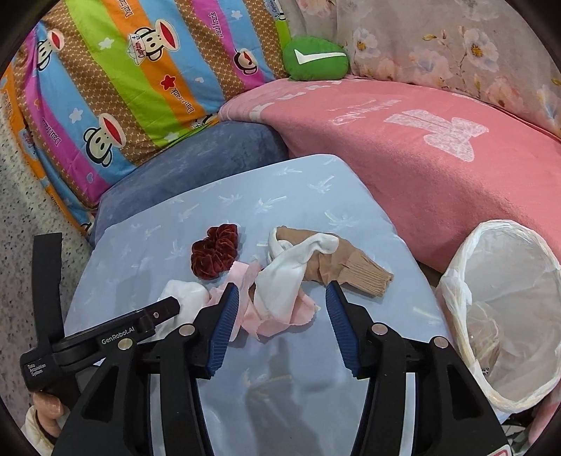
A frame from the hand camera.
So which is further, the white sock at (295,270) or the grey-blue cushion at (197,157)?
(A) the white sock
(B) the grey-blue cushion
B
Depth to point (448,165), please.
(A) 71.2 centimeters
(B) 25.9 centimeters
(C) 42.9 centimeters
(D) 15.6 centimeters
B
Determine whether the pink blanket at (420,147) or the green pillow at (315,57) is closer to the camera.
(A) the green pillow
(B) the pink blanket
B
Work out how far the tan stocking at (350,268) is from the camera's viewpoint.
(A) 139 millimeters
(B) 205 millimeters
B
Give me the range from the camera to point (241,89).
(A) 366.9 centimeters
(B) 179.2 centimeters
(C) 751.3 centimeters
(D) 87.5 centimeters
D
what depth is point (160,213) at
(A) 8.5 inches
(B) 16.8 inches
B
